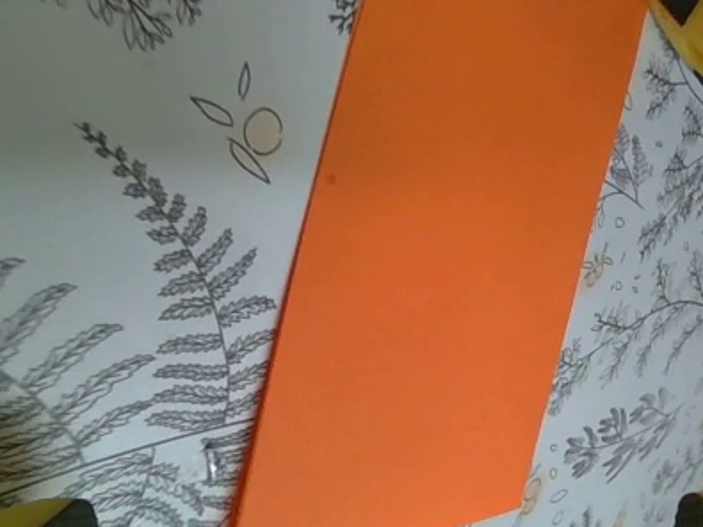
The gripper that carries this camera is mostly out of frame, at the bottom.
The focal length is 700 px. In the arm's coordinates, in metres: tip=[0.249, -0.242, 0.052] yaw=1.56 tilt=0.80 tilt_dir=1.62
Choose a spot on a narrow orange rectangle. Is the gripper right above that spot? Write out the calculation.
Narrow orange rectangle: at (456, 237)
Going straight down, the gripper lands at: (222, 411)
Gap right in the image ≈ 0.061 m
Gap up in the image ≈ 0.016 m
Image right, in the arm's axes = (cos(yaw), sin(yaw)) = (cos(1.56), sin(1.56)) = (0.011, 1.000)
Image up, in the arm's axes = (-sin(yaw), cos(yaw)) = (-1.000, 0.011)
Move = gap right * image right + gap up * image up = 0.061 * (0.011, 1.000) + 0.016 * (-1.000, 0.011) = (-0.015, 0.061) m
Goal = tip + move = (0.249, -0.242) + (-0.015, 0.061) = (0.234, -0.181) m
Distance to move = sqrt((-0.015)^2 + 0.061^2) = 0.063 m
Lined up (within 0.02 m)? 0.063 >= 0.02, so no
